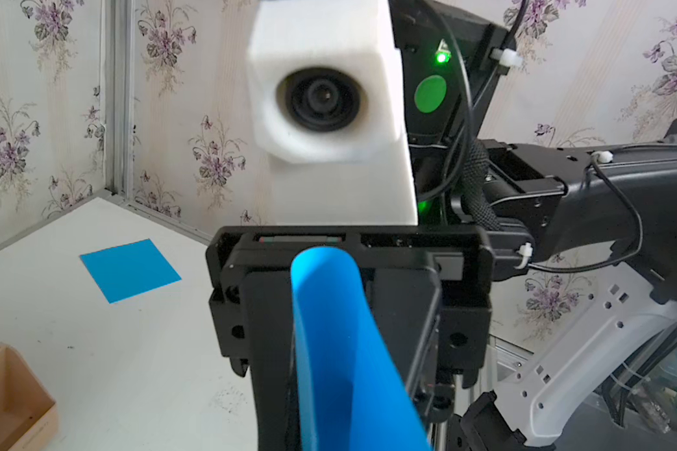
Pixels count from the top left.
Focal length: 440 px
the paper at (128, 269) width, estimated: 11.3 cm.
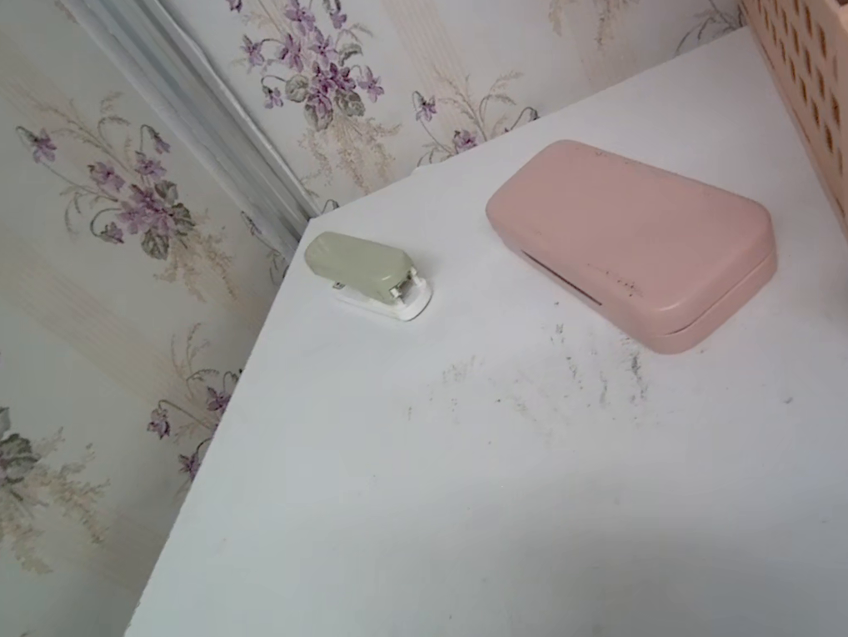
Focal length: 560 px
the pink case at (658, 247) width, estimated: 7.1 cm.
